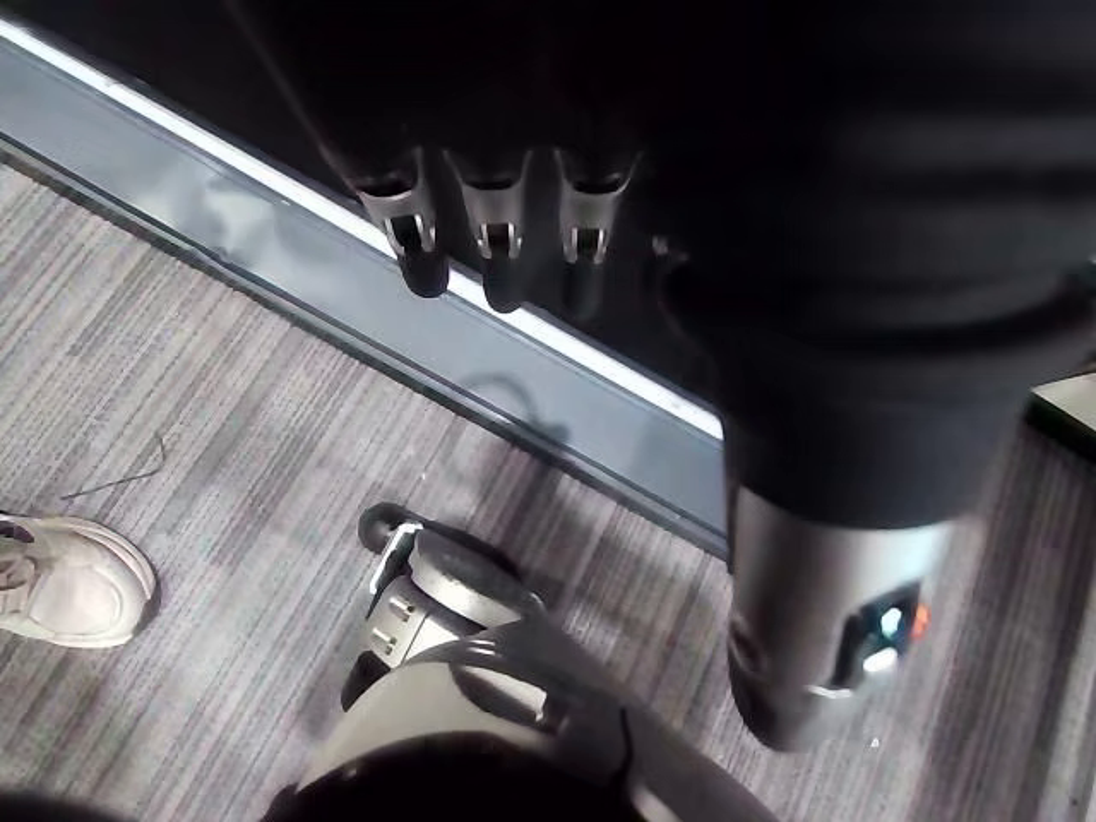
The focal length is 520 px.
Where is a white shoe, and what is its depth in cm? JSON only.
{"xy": [77, 586], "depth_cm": 50.3}
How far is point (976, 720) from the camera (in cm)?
60.3
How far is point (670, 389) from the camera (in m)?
0.47
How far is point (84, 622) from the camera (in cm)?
49.8
